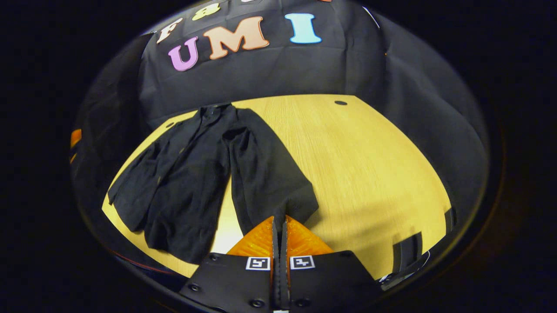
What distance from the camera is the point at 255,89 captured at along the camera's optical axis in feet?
2.237

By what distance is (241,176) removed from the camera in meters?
0.246

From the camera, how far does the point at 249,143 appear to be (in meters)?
0.309

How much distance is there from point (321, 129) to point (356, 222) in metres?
0.276

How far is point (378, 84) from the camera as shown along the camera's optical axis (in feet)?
1.646

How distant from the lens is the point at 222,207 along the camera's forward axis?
21.4 cm

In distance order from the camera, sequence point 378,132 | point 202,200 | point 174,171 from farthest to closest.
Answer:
point 378,132 > point 174,171 > point 202,200

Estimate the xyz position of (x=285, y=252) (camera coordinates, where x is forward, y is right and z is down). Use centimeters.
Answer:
(8.4, 0.7, 6.5)

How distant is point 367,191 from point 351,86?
2.335 feet

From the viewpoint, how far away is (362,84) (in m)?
0.538

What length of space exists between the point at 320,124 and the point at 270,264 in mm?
394

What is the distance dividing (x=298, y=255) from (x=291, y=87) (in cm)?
80.6

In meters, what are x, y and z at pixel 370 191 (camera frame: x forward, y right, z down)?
(0.199, 0.160, 0.041)

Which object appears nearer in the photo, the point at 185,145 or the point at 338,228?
the point at 338,228

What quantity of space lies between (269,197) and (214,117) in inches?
16.14

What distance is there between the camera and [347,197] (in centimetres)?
20.1

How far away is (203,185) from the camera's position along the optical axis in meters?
0.238

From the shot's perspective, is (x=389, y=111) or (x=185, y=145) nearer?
(x=185, y=145)

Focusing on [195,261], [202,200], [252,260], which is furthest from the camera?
[202,200]

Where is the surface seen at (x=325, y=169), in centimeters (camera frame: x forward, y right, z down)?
(24.7, 9.1, -0.1)

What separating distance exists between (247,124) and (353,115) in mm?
351

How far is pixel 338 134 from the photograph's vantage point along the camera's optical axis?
0.326 metres

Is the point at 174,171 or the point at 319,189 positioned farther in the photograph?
the point at 174,171
